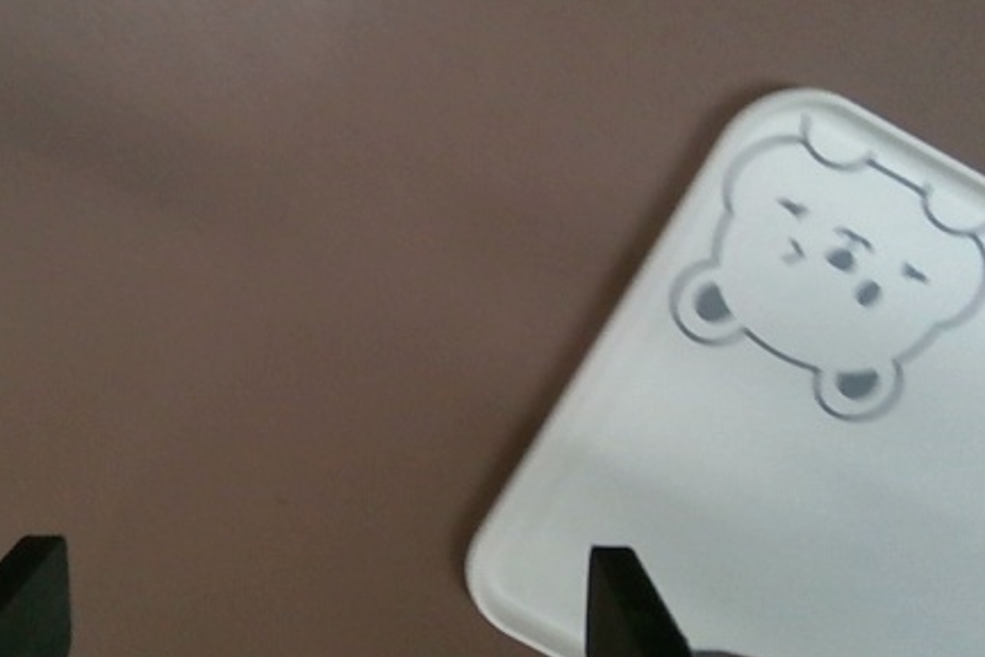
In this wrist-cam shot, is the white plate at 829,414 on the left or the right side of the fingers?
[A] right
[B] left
[A]
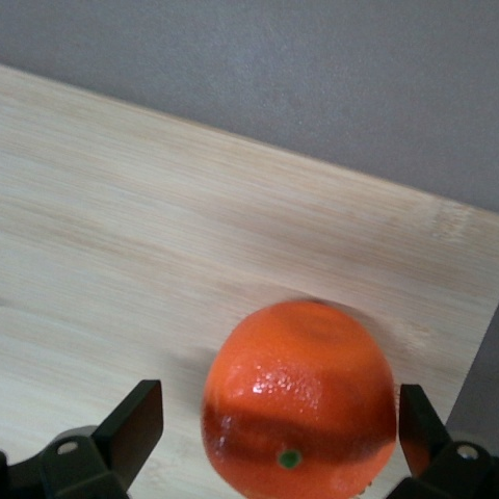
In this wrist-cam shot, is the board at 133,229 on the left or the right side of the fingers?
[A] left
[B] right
[A]
